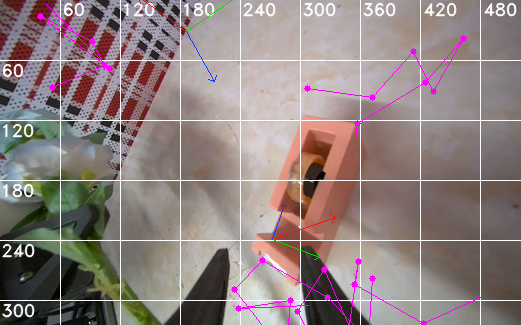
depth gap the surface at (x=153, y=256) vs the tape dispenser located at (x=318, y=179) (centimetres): 18.6
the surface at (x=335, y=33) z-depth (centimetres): 23.5
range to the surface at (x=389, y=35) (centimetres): 19.5
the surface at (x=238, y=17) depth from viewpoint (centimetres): 39.0
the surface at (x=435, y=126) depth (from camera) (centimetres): 15.1
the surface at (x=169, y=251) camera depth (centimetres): 29.9
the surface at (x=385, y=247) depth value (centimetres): 14.7
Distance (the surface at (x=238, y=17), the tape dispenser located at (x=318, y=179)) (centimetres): 40.4
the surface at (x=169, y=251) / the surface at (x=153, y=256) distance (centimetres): 5.0
